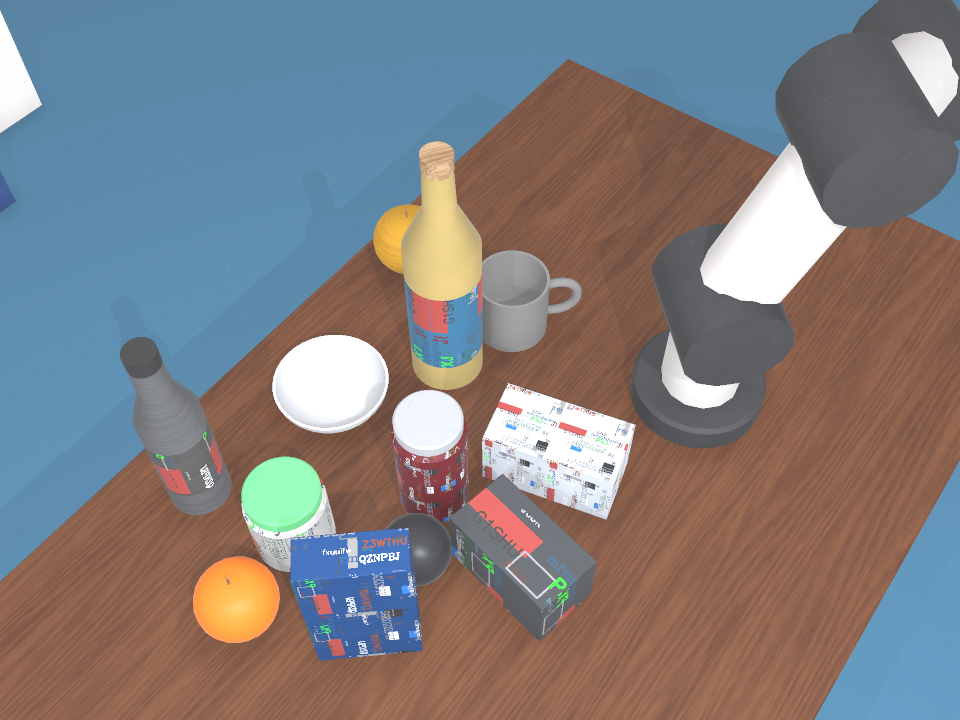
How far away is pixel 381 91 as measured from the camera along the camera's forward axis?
98.07 inches

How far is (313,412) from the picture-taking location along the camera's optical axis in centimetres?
108.8

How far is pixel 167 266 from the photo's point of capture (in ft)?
7.138

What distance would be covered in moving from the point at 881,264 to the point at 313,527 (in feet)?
2.353

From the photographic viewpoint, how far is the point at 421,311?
1.009 metres

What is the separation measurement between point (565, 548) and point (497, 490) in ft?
0.271

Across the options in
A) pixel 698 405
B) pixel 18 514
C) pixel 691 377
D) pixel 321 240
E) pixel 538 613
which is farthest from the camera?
pixel 321 240

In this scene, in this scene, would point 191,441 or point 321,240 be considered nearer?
point 191,441

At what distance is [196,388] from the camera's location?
1.997 meters

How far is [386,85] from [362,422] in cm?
162.2

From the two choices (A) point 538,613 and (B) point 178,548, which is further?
(B) point 178,548

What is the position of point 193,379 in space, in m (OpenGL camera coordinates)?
(-0.550, -0.037, -2.009)

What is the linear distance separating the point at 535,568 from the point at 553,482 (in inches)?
4.46

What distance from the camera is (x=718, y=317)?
91.5cm

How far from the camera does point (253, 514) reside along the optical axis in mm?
917

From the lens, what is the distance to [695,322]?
0.930m

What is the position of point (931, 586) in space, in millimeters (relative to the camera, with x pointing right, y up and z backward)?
(757, -380, -1755)
